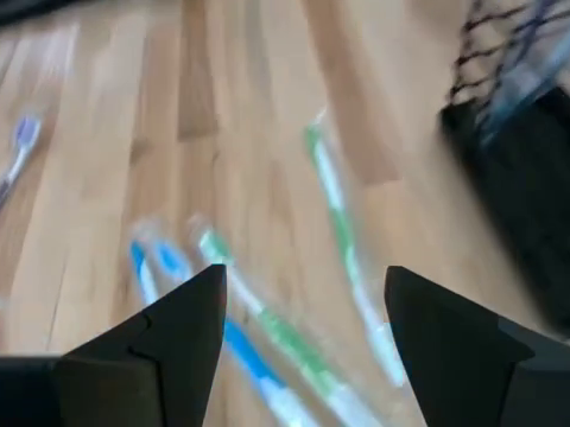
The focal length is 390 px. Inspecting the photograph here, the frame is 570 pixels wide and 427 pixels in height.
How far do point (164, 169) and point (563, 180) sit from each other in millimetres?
272

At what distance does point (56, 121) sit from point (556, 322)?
43.0cm

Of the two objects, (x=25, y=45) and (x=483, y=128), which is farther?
(x=25, y=45)

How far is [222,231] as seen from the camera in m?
0.269

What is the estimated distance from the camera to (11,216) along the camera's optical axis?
31.9 centimetres

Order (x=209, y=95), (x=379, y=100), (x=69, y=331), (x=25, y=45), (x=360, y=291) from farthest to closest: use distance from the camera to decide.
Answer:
(x=25, y=45), (x=209, y=95), (x=379, y=100), (x=69, y=331), (x=360, y=291)

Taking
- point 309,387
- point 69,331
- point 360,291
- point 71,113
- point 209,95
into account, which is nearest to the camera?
point 309,387

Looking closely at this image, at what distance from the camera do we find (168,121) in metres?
0.341

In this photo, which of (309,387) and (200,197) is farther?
(200,197)

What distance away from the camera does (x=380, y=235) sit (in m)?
0.245

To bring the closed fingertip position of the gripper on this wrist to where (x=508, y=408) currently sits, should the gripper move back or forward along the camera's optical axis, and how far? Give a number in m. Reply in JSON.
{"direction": "back", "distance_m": 0.049}

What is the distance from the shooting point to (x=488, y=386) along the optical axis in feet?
0.212

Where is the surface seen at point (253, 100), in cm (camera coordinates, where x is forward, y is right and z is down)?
(33.2, -2.7, -9.8)

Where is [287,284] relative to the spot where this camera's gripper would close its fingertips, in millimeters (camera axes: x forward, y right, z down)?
(131, -4, 25)

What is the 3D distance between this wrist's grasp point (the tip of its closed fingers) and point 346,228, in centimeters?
14.5

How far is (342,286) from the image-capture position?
0.232m

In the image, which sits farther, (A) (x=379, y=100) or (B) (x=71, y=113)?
(B) (x=71, y=113)

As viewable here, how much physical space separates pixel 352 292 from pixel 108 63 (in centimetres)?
36.0

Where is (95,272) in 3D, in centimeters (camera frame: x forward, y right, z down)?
(27.3, -13.7, 4.3)

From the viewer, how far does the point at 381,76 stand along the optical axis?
1.037 feet

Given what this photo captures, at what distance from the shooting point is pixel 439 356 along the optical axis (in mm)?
79

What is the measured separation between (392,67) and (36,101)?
0.364m

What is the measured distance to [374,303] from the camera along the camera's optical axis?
0.732ft

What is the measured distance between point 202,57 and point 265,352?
293 mm

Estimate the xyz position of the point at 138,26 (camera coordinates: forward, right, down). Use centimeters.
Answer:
(43.4, -16.9, -21.5)

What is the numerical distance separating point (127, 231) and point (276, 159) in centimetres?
12.5

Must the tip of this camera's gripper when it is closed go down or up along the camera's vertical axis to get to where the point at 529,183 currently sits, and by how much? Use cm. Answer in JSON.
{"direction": "up", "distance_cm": 3.6}
